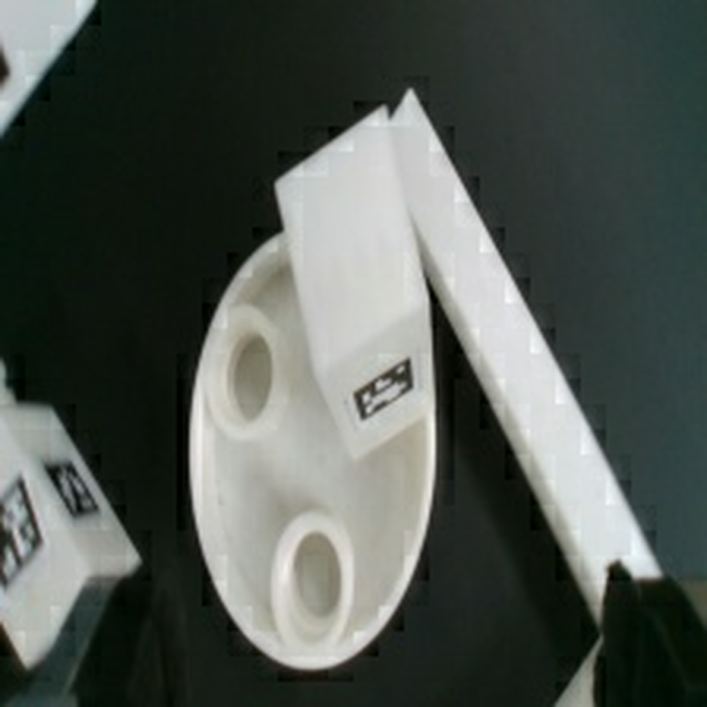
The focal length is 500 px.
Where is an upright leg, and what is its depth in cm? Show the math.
Pixel: (355, 254)
Endpoints: (298, 298), (421, 273)
Apparent size = √((421 - 298)² + (298 - 273)²) = 126 px
True size ≈ 3.6 cm
Depth = focal length × true size / apparent size = 500 × 3.6 / 126 = 14.3 cm
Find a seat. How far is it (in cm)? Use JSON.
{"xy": [238, 475], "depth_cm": 22.3}
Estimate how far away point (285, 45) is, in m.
0.244
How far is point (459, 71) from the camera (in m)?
0.237
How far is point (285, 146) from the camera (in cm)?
24.1
